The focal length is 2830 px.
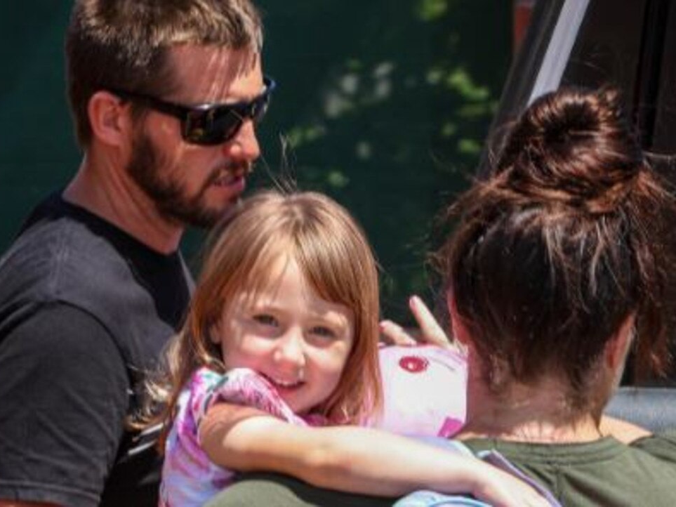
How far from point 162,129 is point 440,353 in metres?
0.69

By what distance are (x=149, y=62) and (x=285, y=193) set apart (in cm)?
39

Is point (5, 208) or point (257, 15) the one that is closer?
point (257, 15)

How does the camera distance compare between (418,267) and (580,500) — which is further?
(418,267)

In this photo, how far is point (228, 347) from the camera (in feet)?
12.8

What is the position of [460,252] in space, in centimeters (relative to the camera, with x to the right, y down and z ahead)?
(14, 0, 333)

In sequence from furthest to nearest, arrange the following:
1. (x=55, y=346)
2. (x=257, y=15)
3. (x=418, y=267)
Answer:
(x=418, y=267) → (x=257, y=15) → (x=55, y=346)

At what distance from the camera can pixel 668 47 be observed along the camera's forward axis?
16.5 ft

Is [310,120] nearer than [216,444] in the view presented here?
No

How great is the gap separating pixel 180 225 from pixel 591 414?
56.9 inches

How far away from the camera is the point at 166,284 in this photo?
4.59 m

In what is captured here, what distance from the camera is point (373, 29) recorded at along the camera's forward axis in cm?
1024

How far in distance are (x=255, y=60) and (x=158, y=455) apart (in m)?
0.79

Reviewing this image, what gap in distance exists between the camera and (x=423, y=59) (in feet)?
33.5

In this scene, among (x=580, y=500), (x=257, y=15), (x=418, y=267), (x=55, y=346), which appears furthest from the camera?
(x=418, y=267)

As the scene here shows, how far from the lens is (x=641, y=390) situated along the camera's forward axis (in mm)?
4462

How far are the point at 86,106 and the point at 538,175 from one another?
57.5 inches

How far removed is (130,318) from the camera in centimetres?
431

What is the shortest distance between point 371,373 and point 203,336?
263 mm

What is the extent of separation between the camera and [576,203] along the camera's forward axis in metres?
3.30

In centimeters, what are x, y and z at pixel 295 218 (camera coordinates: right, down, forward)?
(-6, -5, 400)

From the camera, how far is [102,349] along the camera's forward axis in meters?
4.17

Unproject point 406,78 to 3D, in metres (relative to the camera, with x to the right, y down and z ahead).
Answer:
(0.25, -0.63, 10.19)
